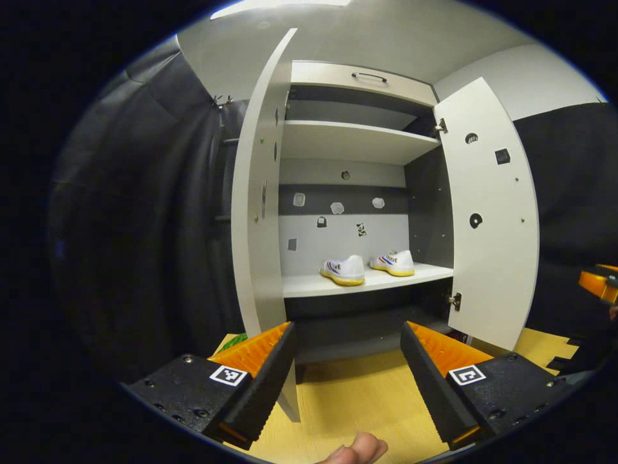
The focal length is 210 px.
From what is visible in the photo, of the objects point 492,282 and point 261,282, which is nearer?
point 261,282

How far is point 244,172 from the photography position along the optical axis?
176mm

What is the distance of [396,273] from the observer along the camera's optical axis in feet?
1.599

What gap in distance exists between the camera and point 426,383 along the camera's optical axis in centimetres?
6.3

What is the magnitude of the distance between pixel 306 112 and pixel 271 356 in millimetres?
736

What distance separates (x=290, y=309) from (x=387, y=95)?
901 mm

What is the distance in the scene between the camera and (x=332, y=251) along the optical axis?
2.307 ft

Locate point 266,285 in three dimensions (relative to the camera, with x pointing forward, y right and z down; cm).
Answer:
(23.0, -5.2, 6.9)

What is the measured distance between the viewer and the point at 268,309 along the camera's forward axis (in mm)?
217

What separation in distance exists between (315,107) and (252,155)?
54.1 cm

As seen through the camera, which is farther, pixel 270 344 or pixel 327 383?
pixel 327 383

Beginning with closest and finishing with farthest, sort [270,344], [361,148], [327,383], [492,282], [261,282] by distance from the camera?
[270,344] < [261,282] < [492,282] < [327,383] < [361,148]

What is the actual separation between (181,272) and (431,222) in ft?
3.078

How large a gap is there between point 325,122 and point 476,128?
1.253 feet

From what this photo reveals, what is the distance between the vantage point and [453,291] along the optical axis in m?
0.457

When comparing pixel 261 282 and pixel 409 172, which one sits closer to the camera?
pixel 261 282

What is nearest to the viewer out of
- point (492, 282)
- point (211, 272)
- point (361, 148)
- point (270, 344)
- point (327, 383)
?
point (270, 344)

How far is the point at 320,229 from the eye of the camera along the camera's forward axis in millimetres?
699

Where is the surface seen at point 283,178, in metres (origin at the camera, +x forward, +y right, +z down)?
(0.687, -0.092, -0.206)

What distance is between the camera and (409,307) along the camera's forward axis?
2.268 ft

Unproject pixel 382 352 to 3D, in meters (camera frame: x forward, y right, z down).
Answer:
(0.448, 0.184, 0.376)

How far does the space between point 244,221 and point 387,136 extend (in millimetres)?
513

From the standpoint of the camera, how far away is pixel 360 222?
2.340 ft
